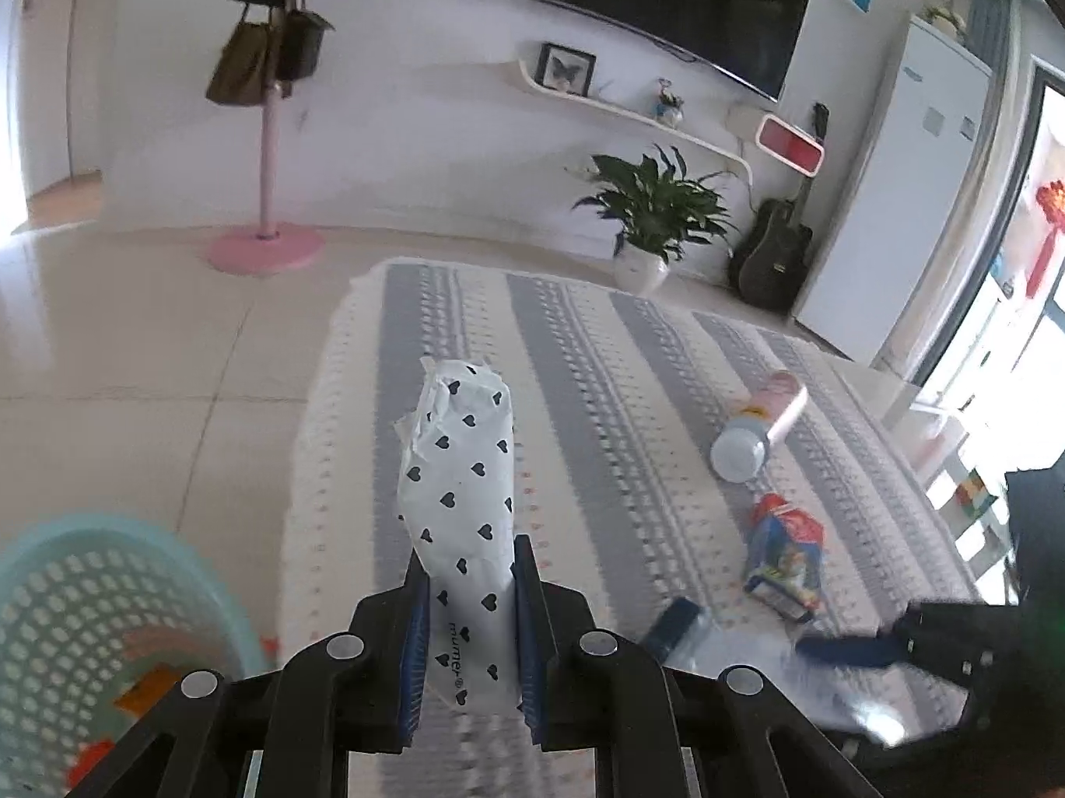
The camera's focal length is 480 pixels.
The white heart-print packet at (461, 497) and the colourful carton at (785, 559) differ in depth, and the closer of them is the white heart-print packet.
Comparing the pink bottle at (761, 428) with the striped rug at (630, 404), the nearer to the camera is the pink bottle.
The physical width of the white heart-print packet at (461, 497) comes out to 0.9 inches.
